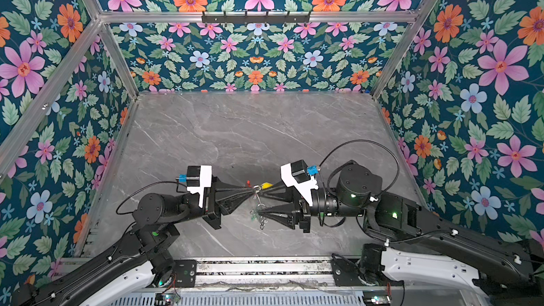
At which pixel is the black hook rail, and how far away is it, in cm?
(246, 18), 94.5 cm
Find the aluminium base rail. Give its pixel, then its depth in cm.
(233, 275), 76.9 cm
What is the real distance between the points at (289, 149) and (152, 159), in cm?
55.3
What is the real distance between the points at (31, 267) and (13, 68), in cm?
52.9
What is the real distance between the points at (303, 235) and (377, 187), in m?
0.482
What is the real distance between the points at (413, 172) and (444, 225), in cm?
65.2
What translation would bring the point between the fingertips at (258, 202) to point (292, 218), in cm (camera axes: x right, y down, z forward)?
6.5, 2.1, -3.0
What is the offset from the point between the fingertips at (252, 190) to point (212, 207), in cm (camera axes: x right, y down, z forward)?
-7.9, 2.6, -2.9
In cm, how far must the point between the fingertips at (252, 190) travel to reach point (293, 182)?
10.1
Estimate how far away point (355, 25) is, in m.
0.999
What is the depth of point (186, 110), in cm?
116.4
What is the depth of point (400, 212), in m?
0.465
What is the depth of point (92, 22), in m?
0.927
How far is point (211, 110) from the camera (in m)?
1.162
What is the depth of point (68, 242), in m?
0.818
